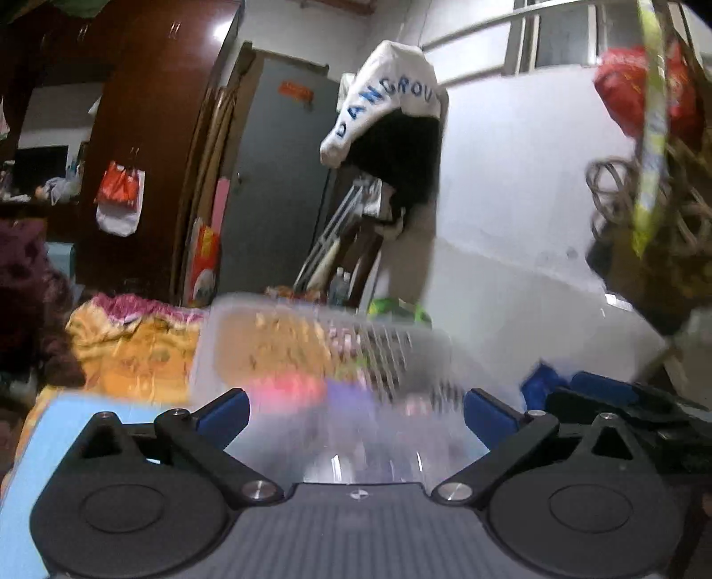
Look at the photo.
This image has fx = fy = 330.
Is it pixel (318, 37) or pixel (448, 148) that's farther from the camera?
pixel (318, 37)
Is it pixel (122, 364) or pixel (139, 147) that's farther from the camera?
pixel (139, 147)
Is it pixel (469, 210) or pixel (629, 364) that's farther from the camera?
pixel (469, 210)
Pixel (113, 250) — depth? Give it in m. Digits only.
1.778
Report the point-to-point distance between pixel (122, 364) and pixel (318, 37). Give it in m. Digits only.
2.934
